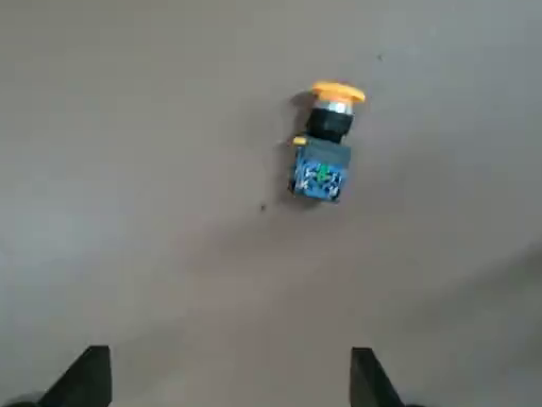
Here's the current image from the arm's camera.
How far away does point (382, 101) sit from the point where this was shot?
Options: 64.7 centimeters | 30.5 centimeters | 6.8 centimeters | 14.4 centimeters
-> 30.5 centimeters
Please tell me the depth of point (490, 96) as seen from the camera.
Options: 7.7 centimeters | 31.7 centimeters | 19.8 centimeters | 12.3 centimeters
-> 31.7 centimeters
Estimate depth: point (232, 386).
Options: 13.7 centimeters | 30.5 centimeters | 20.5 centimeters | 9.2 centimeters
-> 30.5 centimeters
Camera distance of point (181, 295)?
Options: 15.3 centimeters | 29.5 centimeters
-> 29.5 centimeters
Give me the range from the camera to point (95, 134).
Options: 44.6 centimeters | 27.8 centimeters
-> 27.8 centimeters
